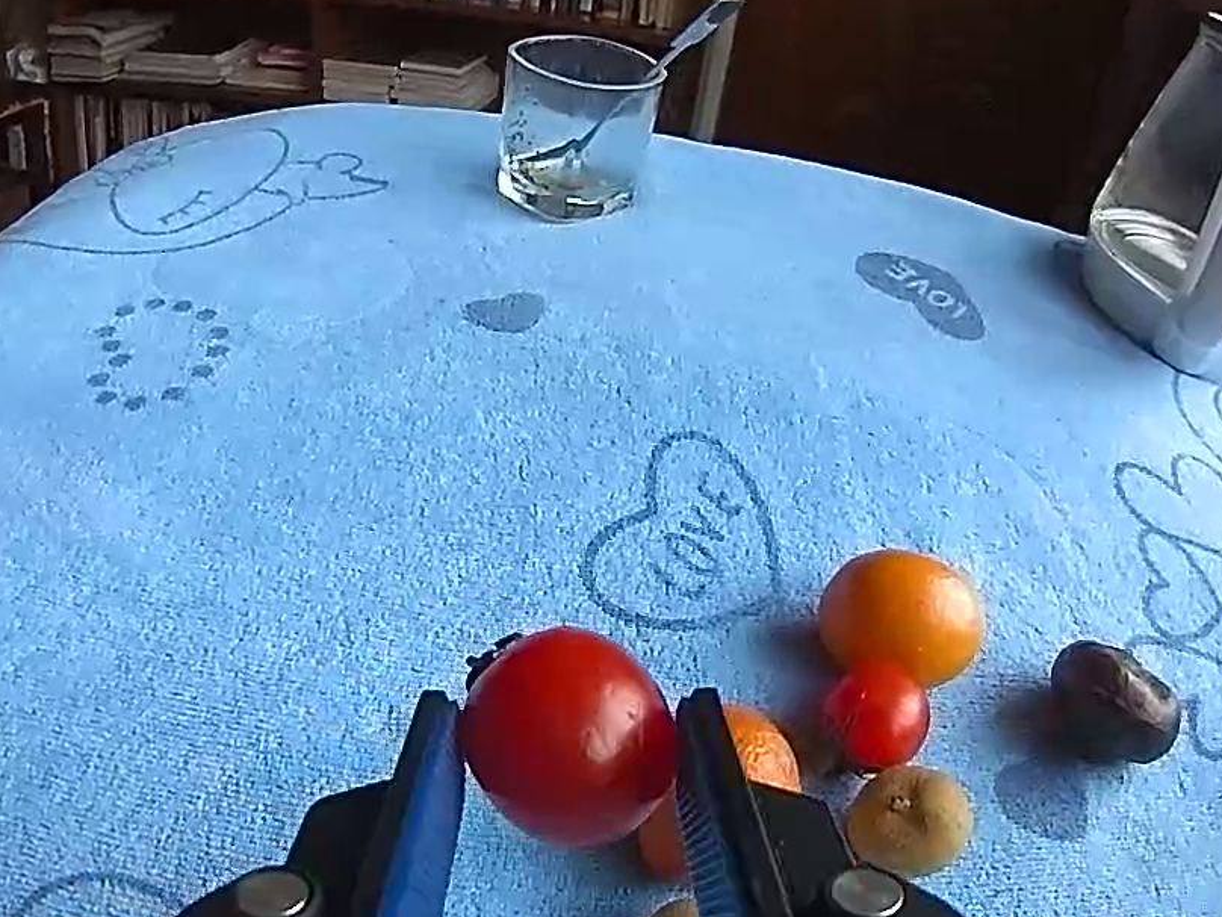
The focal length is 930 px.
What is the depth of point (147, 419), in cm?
27.3
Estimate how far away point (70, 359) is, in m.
0.287
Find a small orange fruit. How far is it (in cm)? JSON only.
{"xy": [893, 604], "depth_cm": 22.4}
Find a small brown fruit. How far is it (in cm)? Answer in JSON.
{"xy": [909, 822], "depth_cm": 18.6}
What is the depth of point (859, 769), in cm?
20.9
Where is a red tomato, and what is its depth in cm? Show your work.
Location: (564, 727)
Endpoints: (496, 656), (644, 818)
Apparent size = √((644 − 496)² + (818 − 656)²) = 219 px
Real size ≈ 2.9 cm
Depth = focal length × real size / apparent size = 930 × 2.9 / 219 = 12.3 cm
